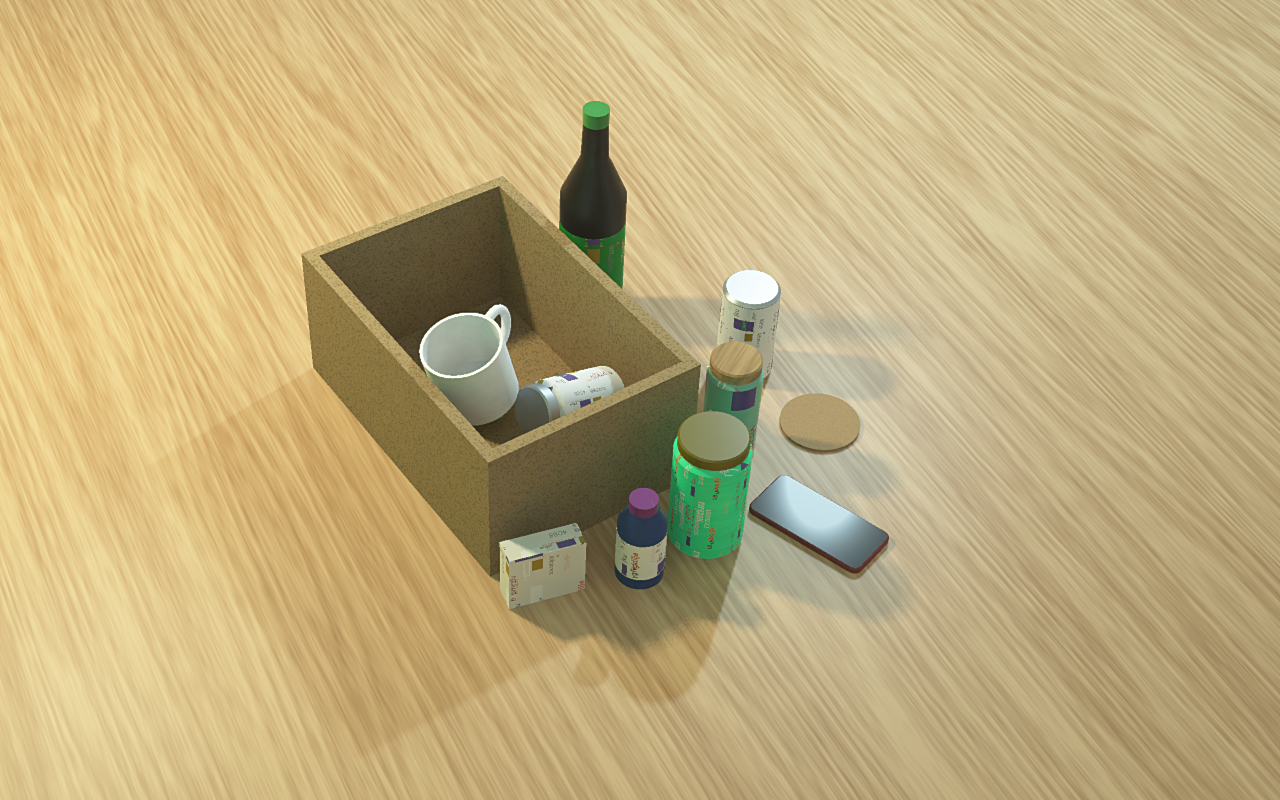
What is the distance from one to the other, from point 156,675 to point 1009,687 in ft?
2.766

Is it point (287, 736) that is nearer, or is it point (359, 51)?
point (287, 736)

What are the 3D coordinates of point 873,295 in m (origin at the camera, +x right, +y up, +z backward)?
(0.286, 0.128, -2.310)

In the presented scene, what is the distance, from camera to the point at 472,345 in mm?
1991

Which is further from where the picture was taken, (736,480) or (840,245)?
(840,245)

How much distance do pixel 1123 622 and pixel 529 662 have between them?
61.5cm

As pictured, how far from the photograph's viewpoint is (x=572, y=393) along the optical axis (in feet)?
6.442

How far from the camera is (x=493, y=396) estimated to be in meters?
1.938

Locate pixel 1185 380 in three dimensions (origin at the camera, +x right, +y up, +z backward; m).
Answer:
(0.643, 0.023, -2.224)

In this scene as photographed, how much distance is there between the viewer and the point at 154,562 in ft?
6.404

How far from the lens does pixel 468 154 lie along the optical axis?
8.139ft

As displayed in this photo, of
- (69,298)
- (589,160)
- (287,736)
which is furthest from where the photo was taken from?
(69,298)

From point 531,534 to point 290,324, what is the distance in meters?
0.495

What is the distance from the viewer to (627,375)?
207.3 cm

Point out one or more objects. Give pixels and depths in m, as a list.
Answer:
- phone (819,524): 2.020 m
- box (542,565): 1.899 m

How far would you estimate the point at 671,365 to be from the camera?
1980 millimetres

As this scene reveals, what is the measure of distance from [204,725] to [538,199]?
882mm

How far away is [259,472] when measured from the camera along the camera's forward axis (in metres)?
2.051
